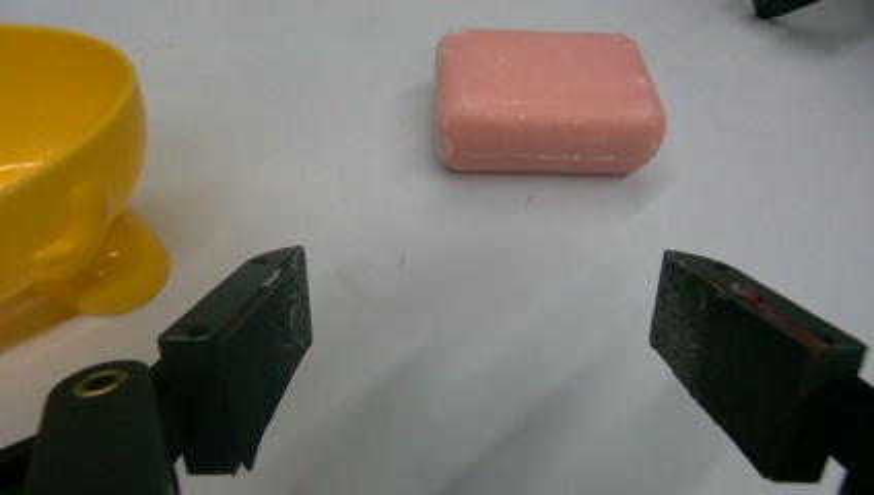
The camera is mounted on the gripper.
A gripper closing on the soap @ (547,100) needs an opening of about 0.052 m.
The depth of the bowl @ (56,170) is 0.089 m.
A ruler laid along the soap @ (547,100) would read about 0.074 m.
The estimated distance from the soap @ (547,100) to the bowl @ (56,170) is 0.130 m.
